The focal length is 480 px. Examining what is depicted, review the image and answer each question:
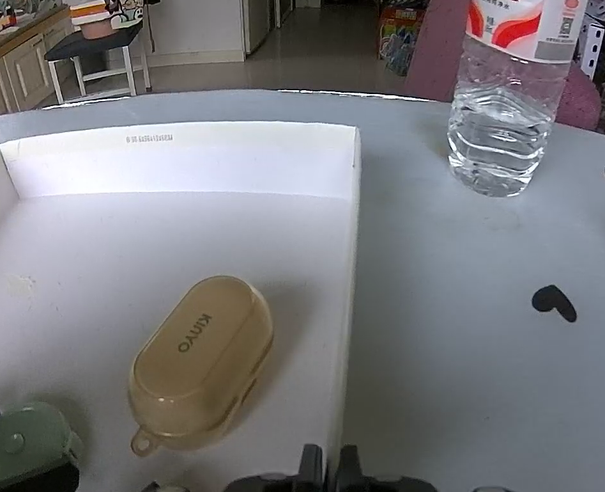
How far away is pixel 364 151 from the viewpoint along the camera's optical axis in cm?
35.4

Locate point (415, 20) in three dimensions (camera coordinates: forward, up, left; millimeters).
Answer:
(2407, 1286, -594)

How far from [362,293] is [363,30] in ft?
10.885

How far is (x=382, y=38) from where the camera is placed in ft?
8.425

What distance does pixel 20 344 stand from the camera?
22.2 cm

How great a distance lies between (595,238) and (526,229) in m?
0.053

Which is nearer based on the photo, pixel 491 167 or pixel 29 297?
pixel 29 297

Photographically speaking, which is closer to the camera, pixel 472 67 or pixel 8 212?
pixel 472 67

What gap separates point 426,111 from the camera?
1.344ft

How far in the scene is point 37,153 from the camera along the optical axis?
308mm

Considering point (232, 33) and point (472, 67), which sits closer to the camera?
point (472, 67)

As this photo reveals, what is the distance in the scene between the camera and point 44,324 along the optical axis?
23.3cm

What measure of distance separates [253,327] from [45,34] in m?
2.816

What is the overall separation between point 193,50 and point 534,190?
2.685m

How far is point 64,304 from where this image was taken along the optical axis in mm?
243

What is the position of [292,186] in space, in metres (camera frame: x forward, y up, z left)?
(0.302, 0.038, 0.006)

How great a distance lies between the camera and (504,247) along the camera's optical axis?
0.271 metres
